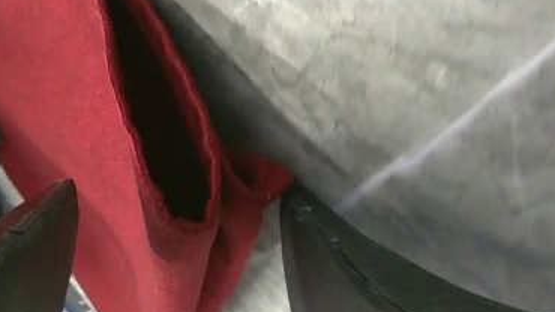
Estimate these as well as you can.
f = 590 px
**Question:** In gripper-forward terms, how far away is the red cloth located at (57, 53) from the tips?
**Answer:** 8.0 cm

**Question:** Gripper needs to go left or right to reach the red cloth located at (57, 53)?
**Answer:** left

